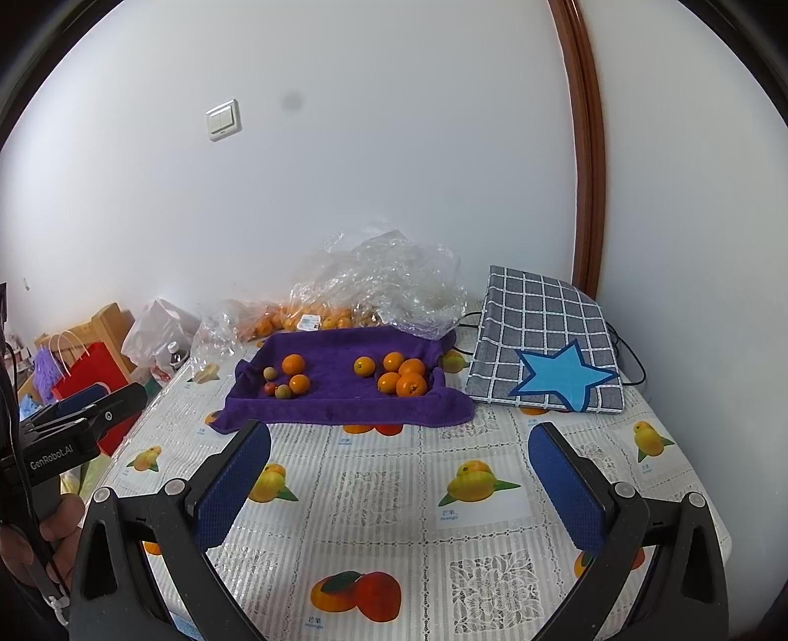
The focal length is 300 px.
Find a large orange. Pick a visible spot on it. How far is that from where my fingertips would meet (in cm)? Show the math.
Where the fingertips would meet: pixel (402, 420), depth ≈ 12.9 cm
Large orange: pixel (411, 383), depth ≈ 41.2 cm
Ahead = object depth − fingertip depth = 41.2 − 12.9 = 28.3 cm
Right of the fingertips ≈ 1.6 cm
Down from the fingertips ≈ 2.8 cm
Straight-line distance = √(ahead² + right² + down²) = √(28.3² + 1.6² + 2.8²) = 28.5 cm
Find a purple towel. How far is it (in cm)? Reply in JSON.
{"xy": [338, 345], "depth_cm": 57.8}
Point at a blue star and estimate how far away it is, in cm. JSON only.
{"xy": [562, 374], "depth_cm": 40.0}
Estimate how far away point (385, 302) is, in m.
0.60
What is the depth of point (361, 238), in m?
0.66
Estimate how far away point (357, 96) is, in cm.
48.0
